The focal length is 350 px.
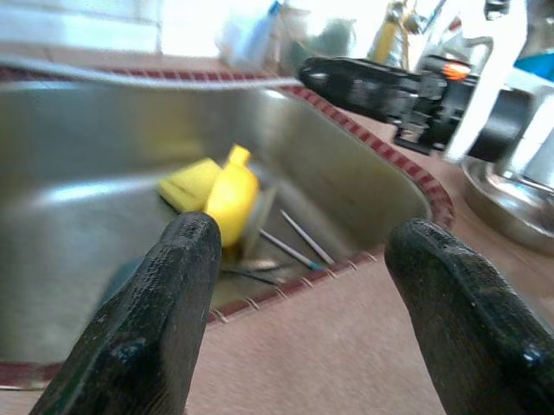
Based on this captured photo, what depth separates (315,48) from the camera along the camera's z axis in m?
0.49

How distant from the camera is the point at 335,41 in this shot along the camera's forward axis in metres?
0.50

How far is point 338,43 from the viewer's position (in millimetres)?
506

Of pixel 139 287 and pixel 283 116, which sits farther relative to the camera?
pixel 283 116

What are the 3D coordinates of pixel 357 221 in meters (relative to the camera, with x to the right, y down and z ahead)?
(0.102, 0.022, 0.458)

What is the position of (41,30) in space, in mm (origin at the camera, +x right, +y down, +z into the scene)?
(-265, -195, 391)

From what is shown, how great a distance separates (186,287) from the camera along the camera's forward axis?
0.07m

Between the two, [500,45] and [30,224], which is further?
[30,224]

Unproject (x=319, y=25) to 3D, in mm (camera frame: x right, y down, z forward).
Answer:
(55, -244, 475)

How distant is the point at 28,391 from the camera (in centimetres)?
13.2

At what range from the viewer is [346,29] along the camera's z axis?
1.683 feet

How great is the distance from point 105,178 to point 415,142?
374 mm

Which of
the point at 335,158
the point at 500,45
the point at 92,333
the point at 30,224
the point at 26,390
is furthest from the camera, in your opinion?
the point at 335,158

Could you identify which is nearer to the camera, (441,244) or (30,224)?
(441,244)

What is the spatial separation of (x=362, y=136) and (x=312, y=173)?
0.10 m

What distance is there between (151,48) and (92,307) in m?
0.34

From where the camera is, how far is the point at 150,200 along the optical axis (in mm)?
467

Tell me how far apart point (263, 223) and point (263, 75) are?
215mm

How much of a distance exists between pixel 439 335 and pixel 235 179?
1.110 feet

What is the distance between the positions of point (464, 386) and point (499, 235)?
0.29 metres

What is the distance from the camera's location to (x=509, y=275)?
26.8 centimetres

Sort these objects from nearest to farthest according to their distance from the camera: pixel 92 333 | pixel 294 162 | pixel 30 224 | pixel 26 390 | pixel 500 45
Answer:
1. pixel 92 333
2. pixel 26 390
3. pixel 500 45
4. pixel 30 224
5. pixel 294 162

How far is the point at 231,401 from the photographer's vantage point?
5.73 inches
